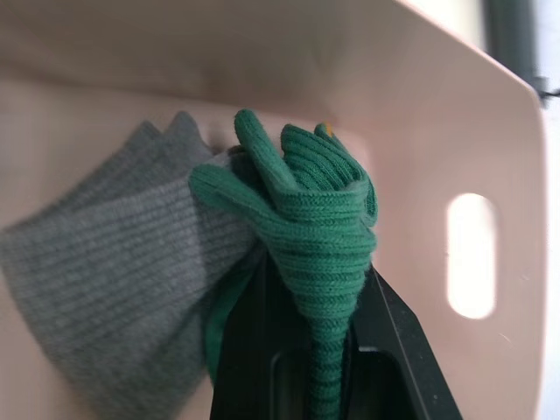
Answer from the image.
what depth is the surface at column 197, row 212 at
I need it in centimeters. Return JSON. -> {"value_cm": 8.4}
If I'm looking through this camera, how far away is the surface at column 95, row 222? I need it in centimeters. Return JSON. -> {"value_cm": 7.5}
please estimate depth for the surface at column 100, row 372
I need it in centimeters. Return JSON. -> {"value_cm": 7.2}
